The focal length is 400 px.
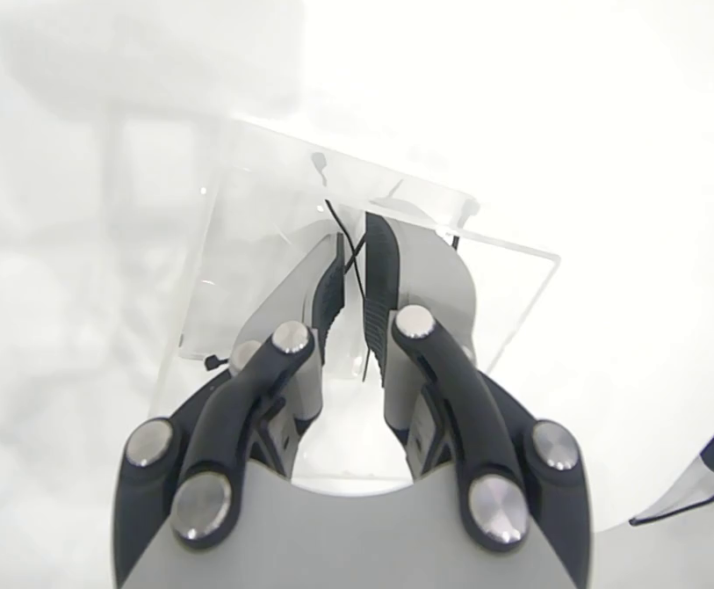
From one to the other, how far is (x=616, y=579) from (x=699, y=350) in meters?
3.001

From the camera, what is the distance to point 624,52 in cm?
11.5

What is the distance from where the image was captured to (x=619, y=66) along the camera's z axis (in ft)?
0.385

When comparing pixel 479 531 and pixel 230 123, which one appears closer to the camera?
pixel 479 531

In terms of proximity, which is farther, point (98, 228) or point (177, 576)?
point (98, 228)

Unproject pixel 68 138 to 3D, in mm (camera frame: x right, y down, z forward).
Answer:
(-77, -42, 98)

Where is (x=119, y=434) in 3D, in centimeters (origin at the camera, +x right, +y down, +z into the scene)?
(-9.3, 5.2, 16.4)

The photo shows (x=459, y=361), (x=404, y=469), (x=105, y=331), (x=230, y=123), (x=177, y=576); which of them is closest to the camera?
(x=177, y=576)

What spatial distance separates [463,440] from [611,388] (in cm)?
19.6

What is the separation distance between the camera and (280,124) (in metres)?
0.107

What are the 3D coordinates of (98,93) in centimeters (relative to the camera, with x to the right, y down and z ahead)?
(-6.7, -5.2, 9.3)

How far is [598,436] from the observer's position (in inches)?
9.85

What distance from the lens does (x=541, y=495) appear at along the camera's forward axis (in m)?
0.070

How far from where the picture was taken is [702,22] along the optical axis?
0.114 metres

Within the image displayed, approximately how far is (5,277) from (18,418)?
60 mm

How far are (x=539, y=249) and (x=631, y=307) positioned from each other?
70 millimetres

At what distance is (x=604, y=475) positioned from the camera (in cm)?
28.0

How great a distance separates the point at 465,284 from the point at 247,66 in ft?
0.266

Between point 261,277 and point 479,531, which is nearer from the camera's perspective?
point 479,531

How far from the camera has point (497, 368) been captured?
7.63 inches

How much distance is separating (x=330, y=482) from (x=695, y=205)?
209 mm

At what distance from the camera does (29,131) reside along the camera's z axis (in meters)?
0.095

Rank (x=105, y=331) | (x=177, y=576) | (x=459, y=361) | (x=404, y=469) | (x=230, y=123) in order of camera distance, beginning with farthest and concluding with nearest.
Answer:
(x=404, y=469) > (x=105, y=331) > (x=230, y=123) > (x=459, y=361) > (x=177, y=576)
